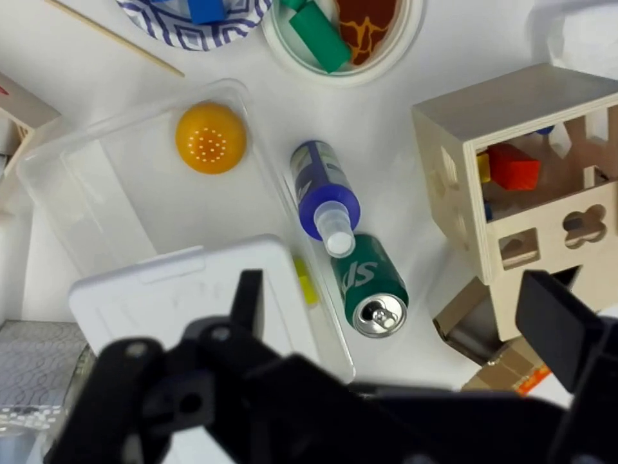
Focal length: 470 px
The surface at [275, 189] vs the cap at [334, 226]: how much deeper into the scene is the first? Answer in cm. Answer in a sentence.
Taking the cap at [334, 226] as the reference, the surface at [275, 189] is farther away by 17.0 cm.
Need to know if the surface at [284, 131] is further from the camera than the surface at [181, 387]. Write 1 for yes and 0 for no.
1
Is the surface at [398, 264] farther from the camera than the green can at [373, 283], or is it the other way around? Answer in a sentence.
Looking at the surface at [398, 264] and the green can at [373, 283], the one further back is the surface at [398, 264].
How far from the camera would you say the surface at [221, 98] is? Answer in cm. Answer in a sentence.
The surface at [221, 98] sits 46.8 cm from the camera.
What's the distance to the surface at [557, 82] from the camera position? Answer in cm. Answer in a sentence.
The distance between the camera and the surface at [557, 82] comes out to 42.3 cm.
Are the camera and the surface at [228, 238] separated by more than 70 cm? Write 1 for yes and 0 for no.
0
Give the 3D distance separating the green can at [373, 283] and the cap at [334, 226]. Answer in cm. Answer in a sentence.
Taking depth into account, the green can at [373, 283] and the cap at [334, 226] are 13.0 cm apart.
